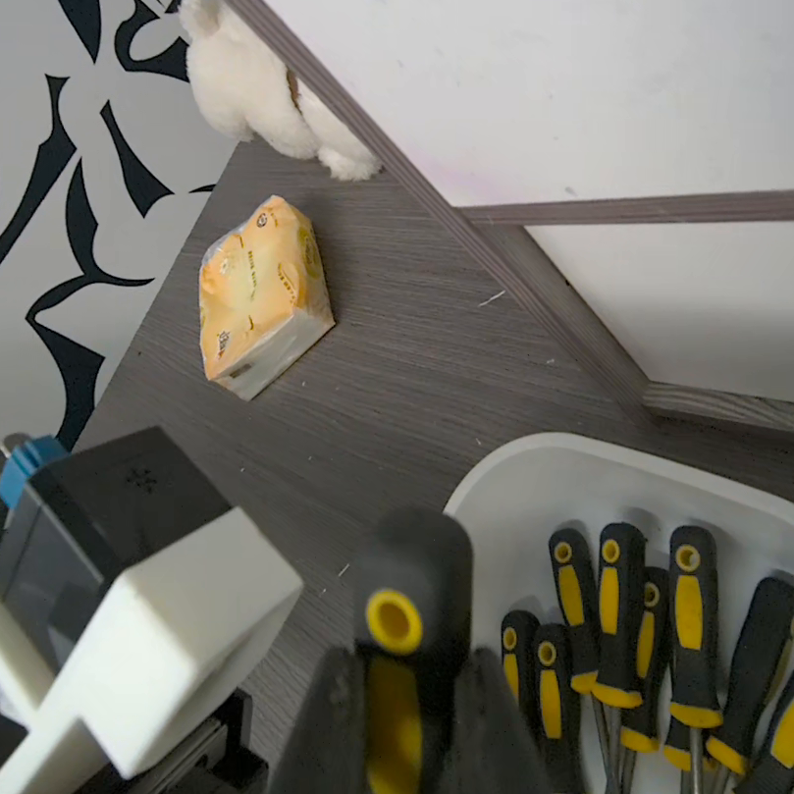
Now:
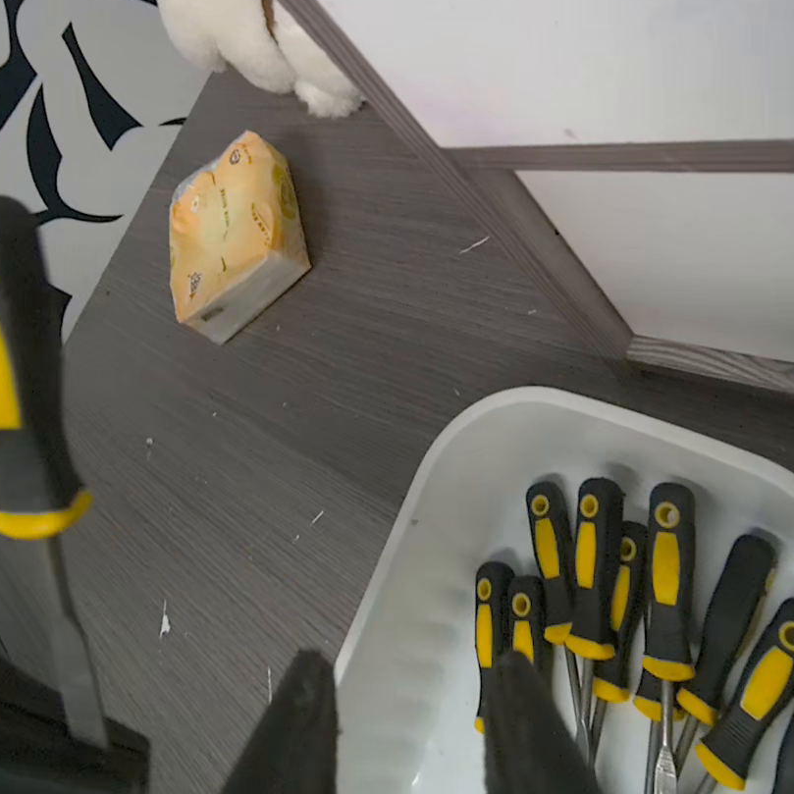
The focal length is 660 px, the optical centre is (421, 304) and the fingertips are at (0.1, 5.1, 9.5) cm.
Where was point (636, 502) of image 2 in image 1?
[657, 546]
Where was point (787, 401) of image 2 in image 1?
out of view
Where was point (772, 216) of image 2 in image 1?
[762, 262]
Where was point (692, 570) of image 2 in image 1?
[715, 614]
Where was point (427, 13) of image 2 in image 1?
[431, 91]
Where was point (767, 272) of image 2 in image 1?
[765, 315]
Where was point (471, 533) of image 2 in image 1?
[495, 582]
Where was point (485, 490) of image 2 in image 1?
[507, 538]
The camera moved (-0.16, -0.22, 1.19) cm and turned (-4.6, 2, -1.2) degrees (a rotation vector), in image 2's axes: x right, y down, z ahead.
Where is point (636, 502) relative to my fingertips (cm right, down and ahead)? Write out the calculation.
In image 1: (657, 546)
Lens distortion: small, but non-square pixels can throw off triangulation
Depth ≈ 27.0 cm
Right of the camera ≈ 8.8 cm
Down from the camera ≈ 7.5 cm
Offset = (right, down, depth) - fingertips = (8.8, 7.5, 27.0) - (0.1, 5.1, 9.5) = (8.7, 2.4, 17.5) cm
Between the fingers? no
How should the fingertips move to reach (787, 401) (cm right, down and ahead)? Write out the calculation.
In image 1: out of view, so can't triangulate
Depth ≈ 25.5 cm
Right of the camera ≈ 14.2 cm
Down from the camera ≈ 3.5 cm
Offset = (right, down, depth) - fingertips = (14.2, 3.5, 25.5) - (0.1, 5.1, 9.5) = (14.1, -1.6, 16.0) cm
Between the fingers? no
